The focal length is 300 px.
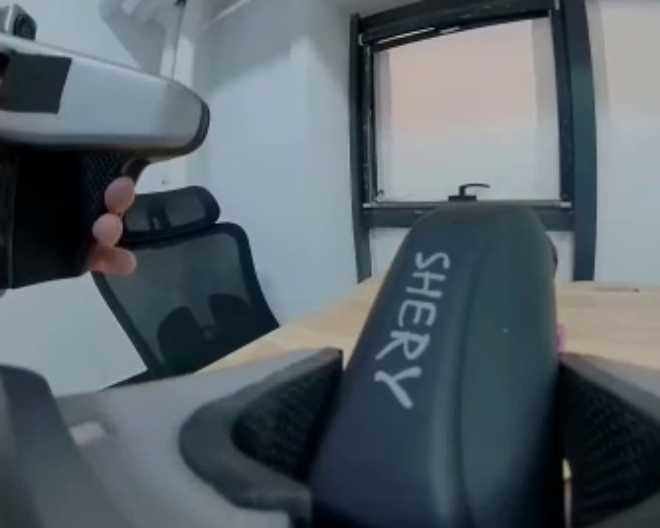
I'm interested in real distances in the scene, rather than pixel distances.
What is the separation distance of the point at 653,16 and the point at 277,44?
1.509m

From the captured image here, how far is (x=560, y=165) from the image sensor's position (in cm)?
79.0

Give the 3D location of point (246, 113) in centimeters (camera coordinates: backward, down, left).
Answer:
(-131.5, -65.3, 41.6)

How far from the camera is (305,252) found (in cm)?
124.8

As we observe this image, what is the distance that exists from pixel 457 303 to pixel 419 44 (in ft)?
4.398

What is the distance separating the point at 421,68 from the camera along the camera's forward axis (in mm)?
1040

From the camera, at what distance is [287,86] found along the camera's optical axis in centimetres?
111.9

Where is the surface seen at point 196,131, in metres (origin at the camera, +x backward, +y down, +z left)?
(-0.114, -0.048, 0.054)

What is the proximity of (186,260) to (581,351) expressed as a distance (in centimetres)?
107.9

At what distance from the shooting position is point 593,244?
719 mm

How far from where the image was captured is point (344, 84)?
1.169 meters

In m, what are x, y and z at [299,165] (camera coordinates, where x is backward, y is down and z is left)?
(-1.147, -0.369, 0.129)

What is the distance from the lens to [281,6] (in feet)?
3.477

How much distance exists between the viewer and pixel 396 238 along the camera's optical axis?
1314 mm

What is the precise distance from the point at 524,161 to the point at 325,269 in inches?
35.61

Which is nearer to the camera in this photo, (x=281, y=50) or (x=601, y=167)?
(x=601, y=167)

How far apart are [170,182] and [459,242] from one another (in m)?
1.556

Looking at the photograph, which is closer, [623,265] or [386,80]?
[623,265]

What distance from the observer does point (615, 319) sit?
16.21 inches

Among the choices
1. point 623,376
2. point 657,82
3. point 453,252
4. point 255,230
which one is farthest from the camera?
point 255,230

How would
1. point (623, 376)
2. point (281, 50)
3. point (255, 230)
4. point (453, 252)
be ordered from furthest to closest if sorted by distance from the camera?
point (255, 230) → point (281, 50) → point (453, 252) → point (623, 376)

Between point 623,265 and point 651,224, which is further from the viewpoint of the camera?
point 623,265

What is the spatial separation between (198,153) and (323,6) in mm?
983
